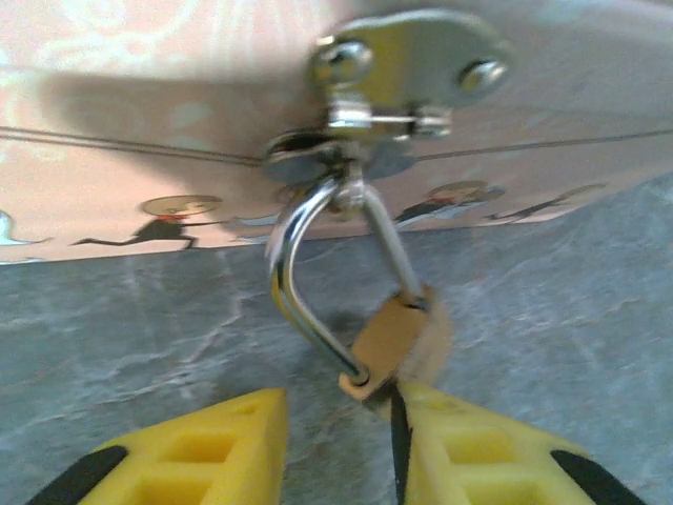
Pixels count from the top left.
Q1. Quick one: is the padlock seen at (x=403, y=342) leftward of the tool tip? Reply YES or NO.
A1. NO.

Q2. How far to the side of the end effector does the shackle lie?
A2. Left 0.004 metres.

